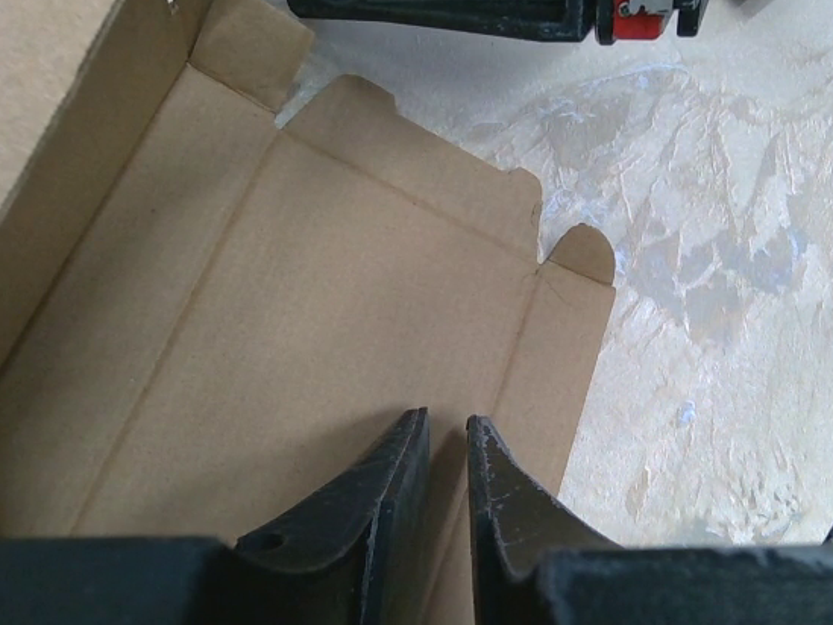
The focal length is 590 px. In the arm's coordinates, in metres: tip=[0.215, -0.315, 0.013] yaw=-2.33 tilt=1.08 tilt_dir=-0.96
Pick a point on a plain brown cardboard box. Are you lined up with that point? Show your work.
Plain brown cardboard box: at (225, 295)
Going straight down, the gripper lands at: (438, 429)
Error right in the picture ≈ -0.054 m
Error up in the picture ≈ 0.030 m
Picture right, in the arm's axes = (cos(yaw), sin(yaw)) = (cos(-2.33), sin(-2.33)) = (-0.688, -0.725)
Picture up, in the arm's axes = (-sin(yaw), cos(yaw)) = (0.725, -0.688)
Move = error right × picture right + error up × picture up = -0.054 × (-0.688, -0.725) + 0.030 × (0.725, -0.688) = (0.059, 0.019) m
New position = tip + move = (0.215, -0.315) + (0.059, 0.019) = (0.274, -0.296) m
Length of the move = √(0.059² + 0.019²) = 0.062 m
Lined up (within 0.02 m)? 0.062 ≥ 0.02, so no
